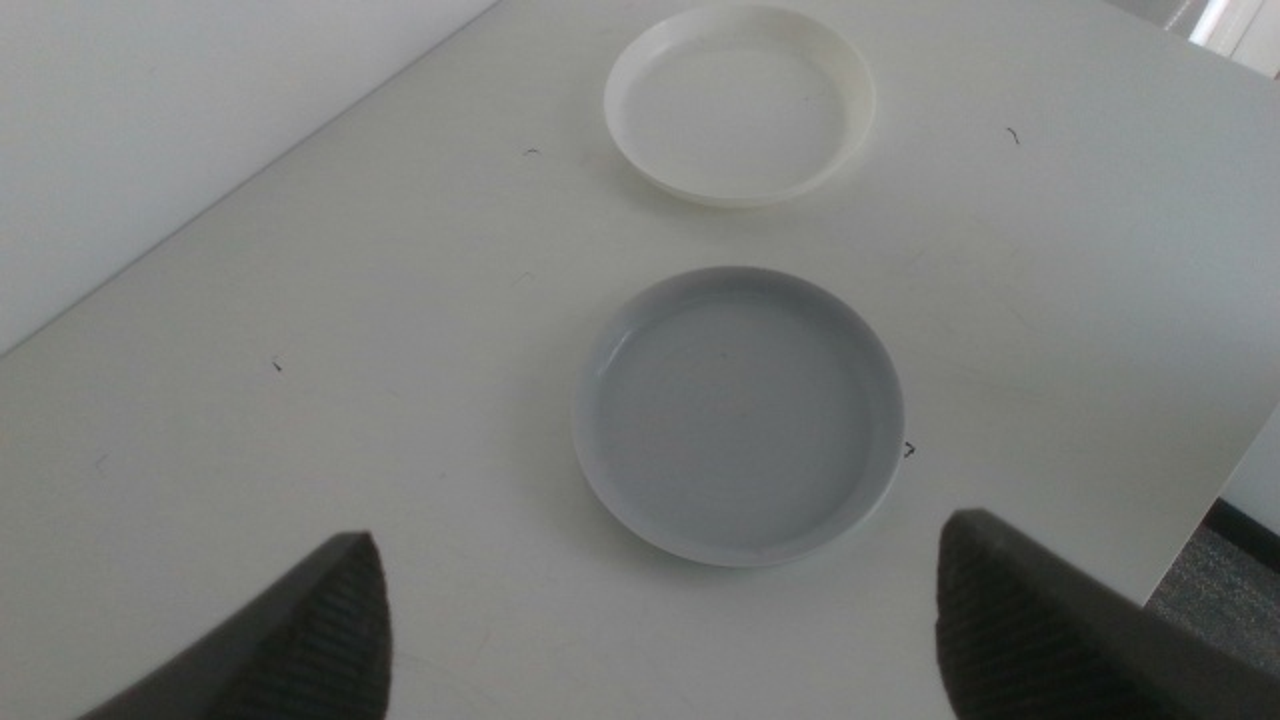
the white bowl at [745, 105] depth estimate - 27 inches
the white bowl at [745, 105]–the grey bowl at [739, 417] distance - 11 inches
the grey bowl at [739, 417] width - 7 inches
